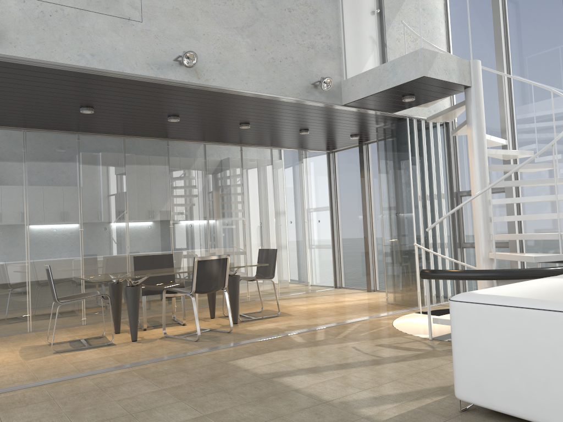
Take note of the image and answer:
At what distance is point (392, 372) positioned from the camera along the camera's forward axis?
12.5 ft

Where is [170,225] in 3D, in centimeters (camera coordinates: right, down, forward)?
(-172, 23, 757)

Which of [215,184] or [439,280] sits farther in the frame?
[215,184]

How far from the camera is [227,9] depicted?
5.22 metres

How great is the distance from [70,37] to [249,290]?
16.8ft

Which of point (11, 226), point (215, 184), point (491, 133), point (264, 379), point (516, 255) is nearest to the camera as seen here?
point (264, 379)

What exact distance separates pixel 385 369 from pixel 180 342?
7.88ft

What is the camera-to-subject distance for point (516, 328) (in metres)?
2.60

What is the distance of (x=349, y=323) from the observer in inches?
233

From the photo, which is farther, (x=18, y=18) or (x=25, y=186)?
(x=25, y=186)

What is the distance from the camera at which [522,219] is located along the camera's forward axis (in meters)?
5.26

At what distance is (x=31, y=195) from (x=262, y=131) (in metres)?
3.33

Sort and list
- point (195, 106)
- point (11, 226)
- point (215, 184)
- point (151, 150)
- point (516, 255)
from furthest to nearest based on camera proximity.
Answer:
point (215, 184) > point (151, 150) > point (11, 226) > point (195, 106) > point (516, 255)

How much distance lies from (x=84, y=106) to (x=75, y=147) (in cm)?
144

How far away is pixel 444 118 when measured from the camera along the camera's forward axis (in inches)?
255

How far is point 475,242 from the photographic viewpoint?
5.58 meters

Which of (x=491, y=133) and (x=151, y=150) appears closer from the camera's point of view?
(x=491, y=133)

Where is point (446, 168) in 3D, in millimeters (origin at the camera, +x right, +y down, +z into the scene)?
(2479, -633, 7340)

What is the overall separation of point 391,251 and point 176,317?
3.28 metres

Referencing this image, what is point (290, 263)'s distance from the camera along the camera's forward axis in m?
8.89

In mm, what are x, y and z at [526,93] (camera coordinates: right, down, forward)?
(3268, -1574, 6506)

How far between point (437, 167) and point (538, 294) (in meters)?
4.27

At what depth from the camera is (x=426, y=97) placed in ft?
19.5
